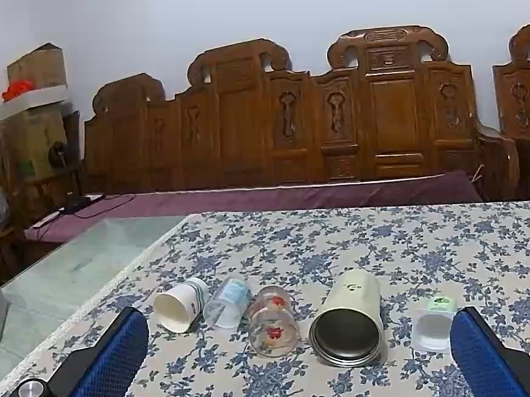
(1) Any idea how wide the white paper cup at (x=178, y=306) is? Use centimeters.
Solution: 6.4
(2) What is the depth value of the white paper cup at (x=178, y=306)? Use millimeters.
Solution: 543
